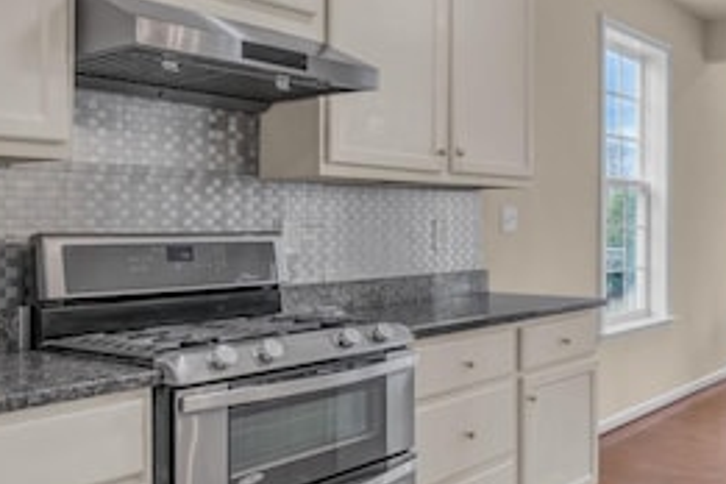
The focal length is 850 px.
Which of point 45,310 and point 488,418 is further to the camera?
point 488,418

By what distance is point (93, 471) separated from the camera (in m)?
1.94

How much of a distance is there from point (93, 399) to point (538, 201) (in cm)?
274

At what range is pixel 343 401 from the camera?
2365 millimetres

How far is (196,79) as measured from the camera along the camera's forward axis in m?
2.50

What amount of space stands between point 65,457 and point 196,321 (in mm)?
789

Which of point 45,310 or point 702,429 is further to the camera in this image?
point 702,429

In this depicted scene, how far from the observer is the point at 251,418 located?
84.3 inches

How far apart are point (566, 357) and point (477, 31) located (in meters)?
1.33

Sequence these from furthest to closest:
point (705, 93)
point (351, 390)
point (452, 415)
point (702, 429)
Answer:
point (705, 93) → point (702, 429) → point (452, 415) → point (351, 390)

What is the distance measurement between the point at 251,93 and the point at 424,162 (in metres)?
0.67

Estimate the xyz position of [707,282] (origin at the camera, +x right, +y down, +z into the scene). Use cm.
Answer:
(251, 30, 585)

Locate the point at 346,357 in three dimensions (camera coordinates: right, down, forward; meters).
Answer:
(-0.03, 0.31, 2.35)

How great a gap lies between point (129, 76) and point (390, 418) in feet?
3.87

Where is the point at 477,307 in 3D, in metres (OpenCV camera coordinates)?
(0.45, 0.25, 3.23)

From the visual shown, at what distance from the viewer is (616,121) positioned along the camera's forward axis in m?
4.96

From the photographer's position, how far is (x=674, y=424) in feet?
16.2

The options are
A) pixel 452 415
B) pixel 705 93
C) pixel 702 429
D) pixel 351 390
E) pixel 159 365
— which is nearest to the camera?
pixel 159 365

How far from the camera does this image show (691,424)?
193 inches

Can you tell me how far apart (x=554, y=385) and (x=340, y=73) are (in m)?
1.51

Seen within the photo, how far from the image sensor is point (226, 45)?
2242 millimetres

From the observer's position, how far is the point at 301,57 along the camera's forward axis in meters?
2.41
